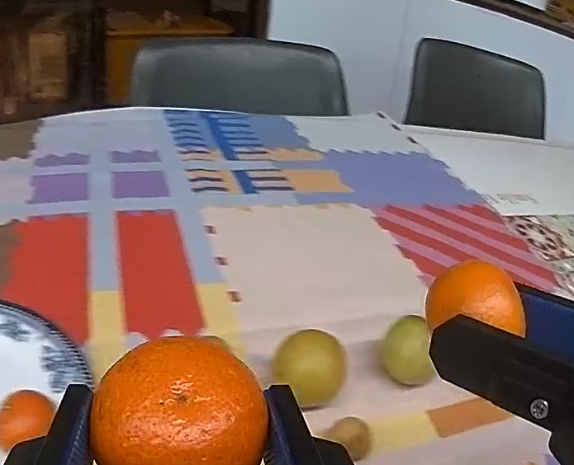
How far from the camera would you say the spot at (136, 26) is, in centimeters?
The spot at (136, 26) is at a depth of 123.5 centimeters.
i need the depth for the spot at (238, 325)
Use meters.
In camera coordinates, the spot at (238, 325) has a depth of 0.380 meters.
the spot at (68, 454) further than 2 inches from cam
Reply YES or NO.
YES
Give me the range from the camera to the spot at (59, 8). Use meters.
Along the camera's viewing axis, the spot at (59, 8) is 1.182 meters out.
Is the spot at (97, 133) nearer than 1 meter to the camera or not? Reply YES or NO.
YES
